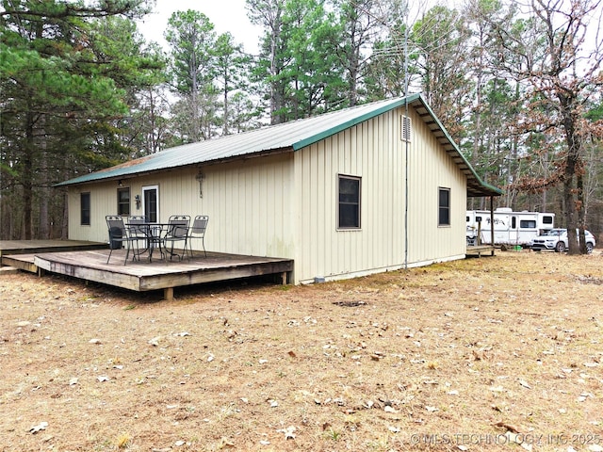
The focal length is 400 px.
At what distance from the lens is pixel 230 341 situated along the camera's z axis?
13.2 feet

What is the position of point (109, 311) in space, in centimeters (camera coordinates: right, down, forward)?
(-261, 116, 541)

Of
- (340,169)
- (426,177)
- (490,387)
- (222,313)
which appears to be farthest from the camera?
(426,177)

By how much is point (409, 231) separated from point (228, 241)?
14.9ft

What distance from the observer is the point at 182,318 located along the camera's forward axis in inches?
193

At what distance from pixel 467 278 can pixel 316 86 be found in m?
16.7

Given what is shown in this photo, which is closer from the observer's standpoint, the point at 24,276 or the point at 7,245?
the point at 24,276

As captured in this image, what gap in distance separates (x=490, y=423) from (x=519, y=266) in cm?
976

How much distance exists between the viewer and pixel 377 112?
845 cm

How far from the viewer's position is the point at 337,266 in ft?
26.2

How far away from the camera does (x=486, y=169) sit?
2398 centimetres

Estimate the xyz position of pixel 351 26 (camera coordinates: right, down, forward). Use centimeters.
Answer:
(264, -1044, 2081)

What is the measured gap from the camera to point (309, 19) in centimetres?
2152

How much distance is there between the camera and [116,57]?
39.4 feet

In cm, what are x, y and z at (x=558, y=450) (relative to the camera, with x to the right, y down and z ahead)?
(137, 120, 212)

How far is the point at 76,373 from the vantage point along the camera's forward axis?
3.23 metres

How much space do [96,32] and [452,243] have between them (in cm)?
1351

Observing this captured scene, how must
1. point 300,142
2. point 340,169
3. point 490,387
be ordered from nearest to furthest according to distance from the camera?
point 490,387, point 300,142, point 340,169

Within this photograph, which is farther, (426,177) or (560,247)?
(560,247)

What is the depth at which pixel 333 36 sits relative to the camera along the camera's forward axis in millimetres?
20469

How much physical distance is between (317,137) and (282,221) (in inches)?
65.3

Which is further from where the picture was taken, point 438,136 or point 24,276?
point 438,136

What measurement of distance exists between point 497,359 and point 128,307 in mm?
4621
